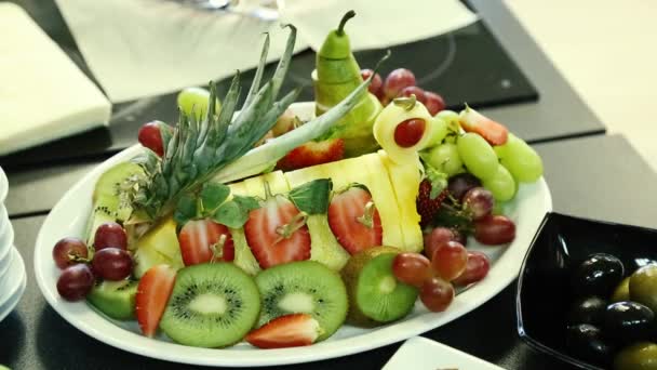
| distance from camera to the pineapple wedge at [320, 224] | 688 mm |
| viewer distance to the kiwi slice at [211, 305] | 654 mm |
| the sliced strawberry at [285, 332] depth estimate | 647 mm |
